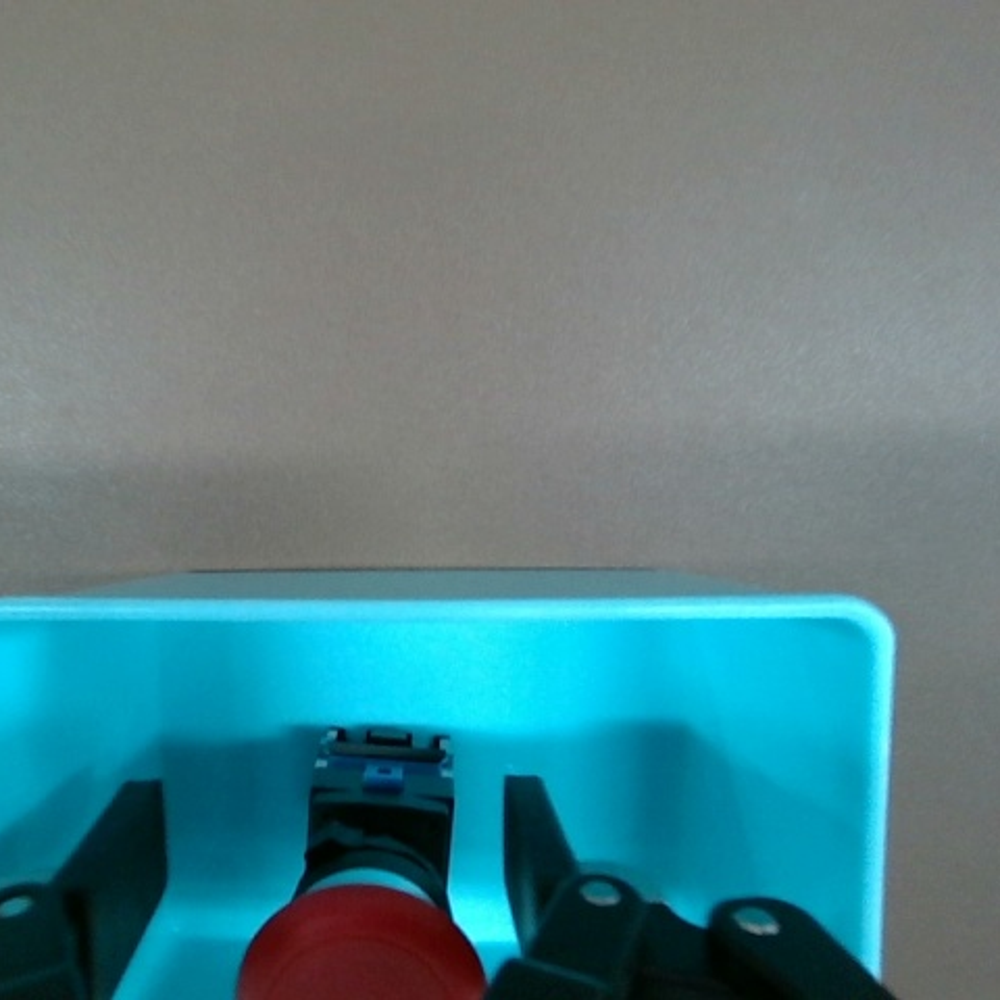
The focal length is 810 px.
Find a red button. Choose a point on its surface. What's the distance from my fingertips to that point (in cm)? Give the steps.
Where the fingertips would meet: at (335, 814), depth ~ 16.4 cm
Red button: at (363, 948), depth ~ 11.6 cm
Ahead = object depth - fingertip depth = 11.6 - 16.4 = -4.8 cm
Right of the fingertips ~ 0.7 cm
Down from the fingertips ~ 0.1 cm
Distance = sqrt(ahead**2 + right**2 + down**2) = sqrt((-4.8)**2 + 0.7**2 + 0.1**2) = 4.9 cm
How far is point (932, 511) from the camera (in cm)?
18.6
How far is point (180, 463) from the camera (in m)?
0.19
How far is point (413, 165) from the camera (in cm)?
18.4
